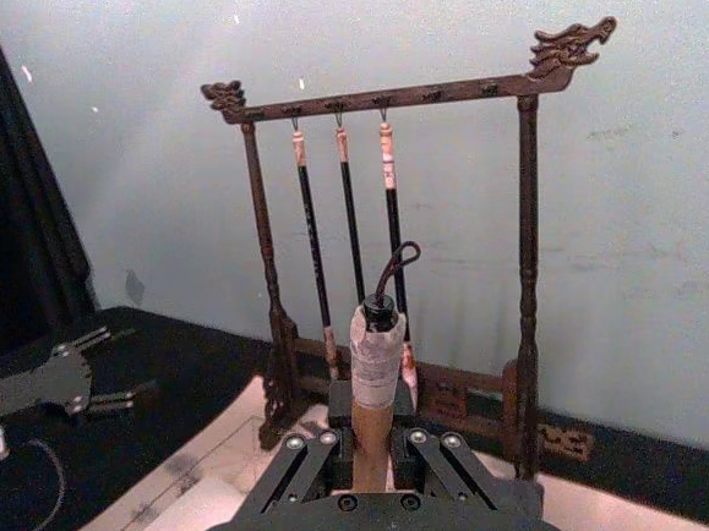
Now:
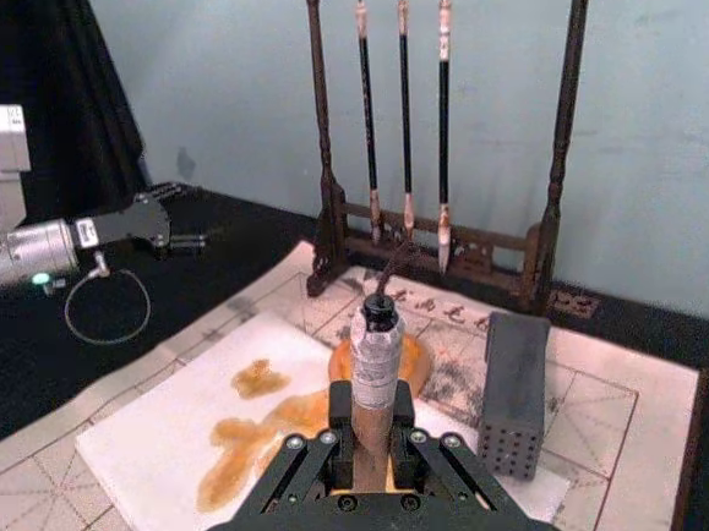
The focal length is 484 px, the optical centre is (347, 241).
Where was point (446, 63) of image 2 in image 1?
[393, 191]
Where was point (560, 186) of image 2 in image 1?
[533, 320]
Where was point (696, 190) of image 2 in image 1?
[679, 308]
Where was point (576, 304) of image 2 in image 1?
[568, 441]
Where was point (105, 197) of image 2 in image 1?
[46, 327]
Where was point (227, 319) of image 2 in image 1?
[163, 489]
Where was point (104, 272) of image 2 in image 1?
[1, 453]
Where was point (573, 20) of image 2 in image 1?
[524, 145]
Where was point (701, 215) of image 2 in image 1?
[689, 335]
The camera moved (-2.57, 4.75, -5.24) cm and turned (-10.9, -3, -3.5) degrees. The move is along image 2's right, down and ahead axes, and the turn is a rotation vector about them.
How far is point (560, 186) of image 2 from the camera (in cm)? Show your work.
Same point in image 1: (533, 320)
Lens distortion: small
With the camera's turn undone = (533, 320) rotated by (10.9, 3, 3.5) degrees = (557, 240)
Shift in y = 240 − 186 = 54 px
Pixels from centre = 240 − 241 = -1 px
Depth = (focal length × move down − pixels from centre × move ahead) / shift = (484 × 4.75 − (-1) × (-5.24)) / 54 = (2299 − 5.24) / 54 = 2293.76 / 54 = 42.5 cm
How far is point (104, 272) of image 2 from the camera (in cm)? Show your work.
Same point in image 1: (1, 453)
Lens distortion: small
With the camera's turn undone = (1, 453) rotated by (10.9, 3, 3.5) degrees = (47, 327)
Shift in x = 47 − 104 = -57 px
Pixels from centre = 47 − 347 = -300 px
Depth = (focal length × move right − pixels from centre × move ahead) / shift = (484 × (-2.57) − (-300) × (-5.24)) / (-57) = (-1243.88 − 1572) / (-57) = -2815.88 / (-57) = 49.4 cm
